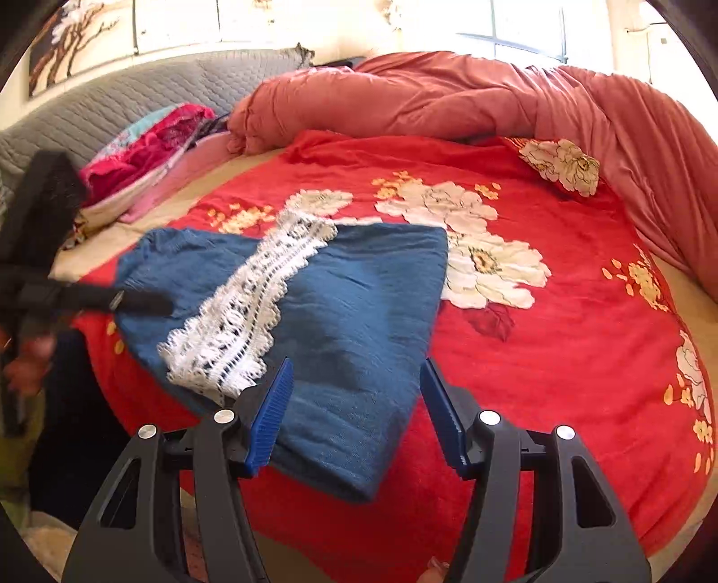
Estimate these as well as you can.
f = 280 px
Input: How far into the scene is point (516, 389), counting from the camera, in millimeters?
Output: 146
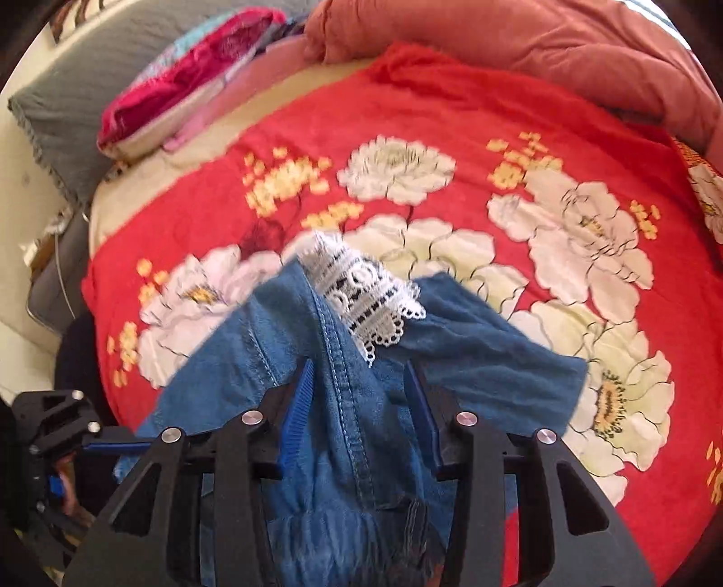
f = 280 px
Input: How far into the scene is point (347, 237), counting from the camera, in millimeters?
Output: 208
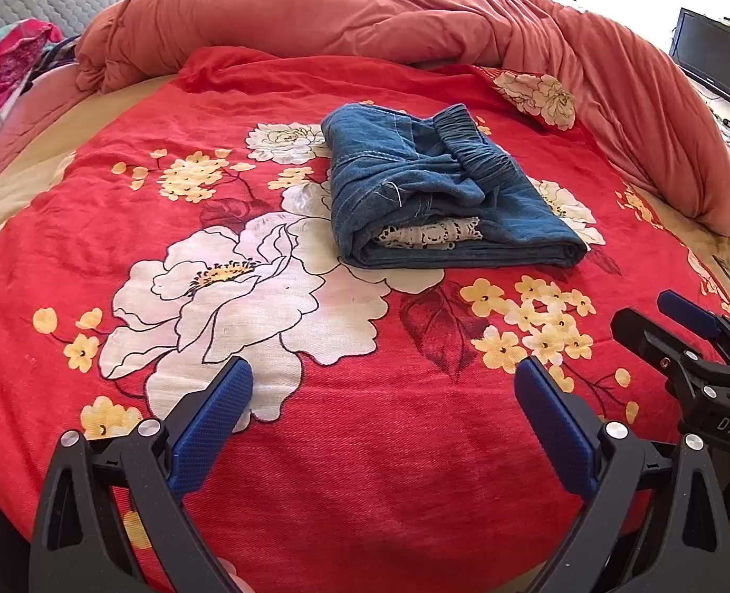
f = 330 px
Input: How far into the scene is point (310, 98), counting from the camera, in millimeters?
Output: 402
